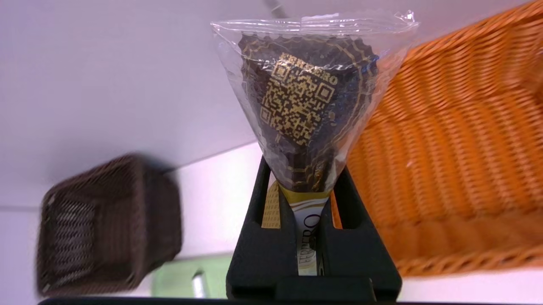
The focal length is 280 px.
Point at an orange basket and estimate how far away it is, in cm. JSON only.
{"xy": [446, 162], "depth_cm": 29.8}
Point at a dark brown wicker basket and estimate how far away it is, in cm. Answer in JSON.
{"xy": [110, 230], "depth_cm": 55.9}
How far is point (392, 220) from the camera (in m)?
0.306
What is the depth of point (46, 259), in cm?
50.5
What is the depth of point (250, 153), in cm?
44.3
